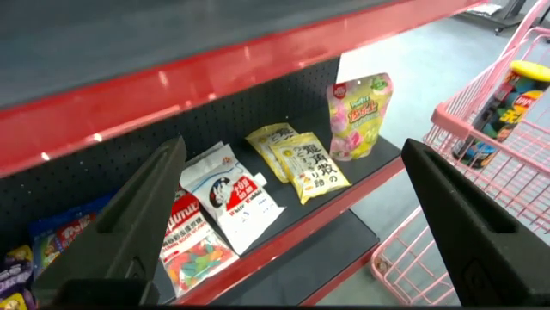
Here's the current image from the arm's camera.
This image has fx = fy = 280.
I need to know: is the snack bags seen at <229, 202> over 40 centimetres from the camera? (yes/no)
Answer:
Yes
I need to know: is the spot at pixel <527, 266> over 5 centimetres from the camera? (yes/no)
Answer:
Yes
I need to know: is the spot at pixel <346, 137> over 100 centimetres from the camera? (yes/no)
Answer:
No
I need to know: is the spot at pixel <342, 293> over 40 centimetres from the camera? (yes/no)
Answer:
Yes
